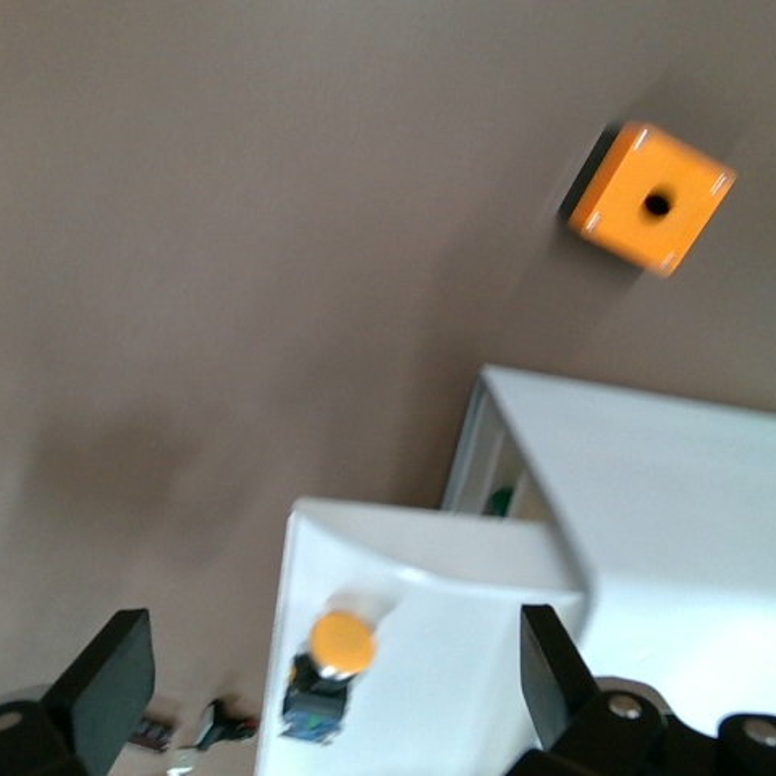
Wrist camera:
the orange box measured width - 8.4 cm
distance from camera to the orange box - 42.9 cm
